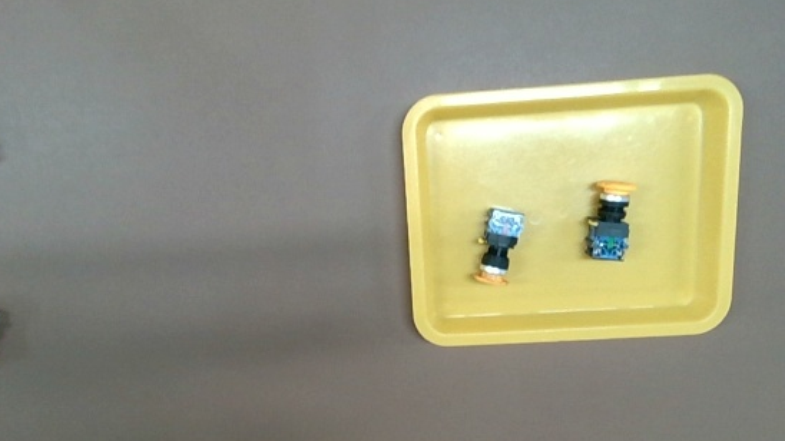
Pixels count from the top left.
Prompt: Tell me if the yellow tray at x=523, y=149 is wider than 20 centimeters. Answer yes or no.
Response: yes

